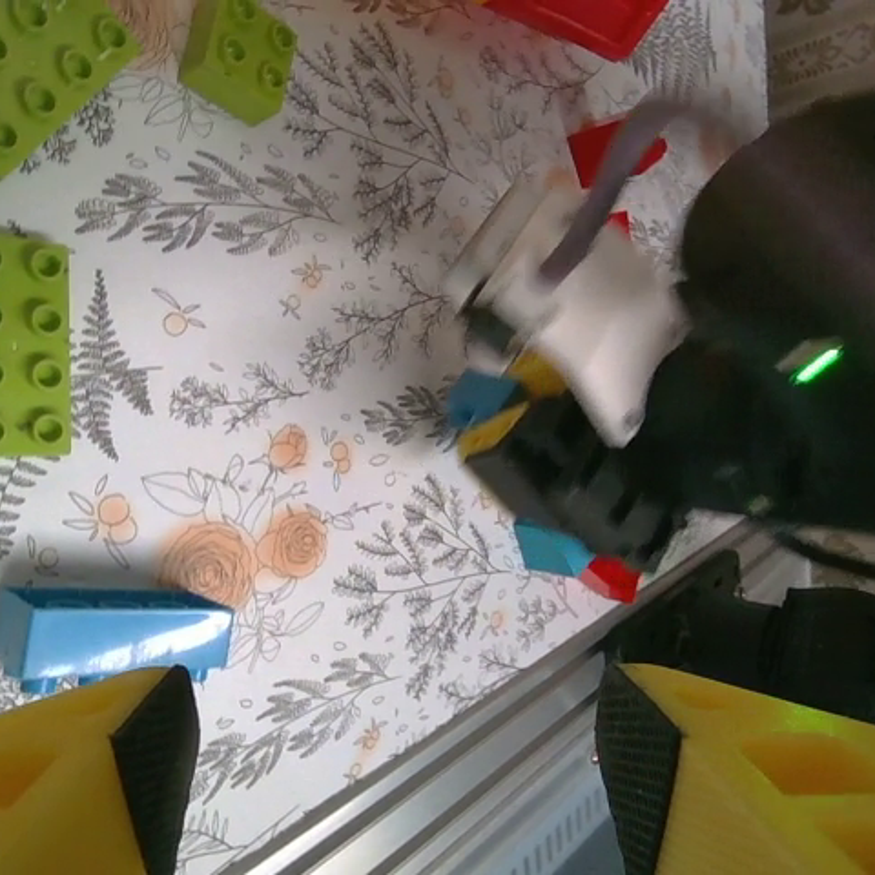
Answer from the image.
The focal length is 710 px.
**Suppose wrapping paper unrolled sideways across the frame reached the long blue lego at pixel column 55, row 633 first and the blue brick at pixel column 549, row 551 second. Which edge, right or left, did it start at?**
Left.

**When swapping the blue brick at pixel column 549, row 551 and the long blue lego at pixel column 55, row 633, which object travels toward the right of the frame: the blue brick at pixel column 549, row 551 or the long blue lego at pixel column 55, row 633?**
The long blue lego.

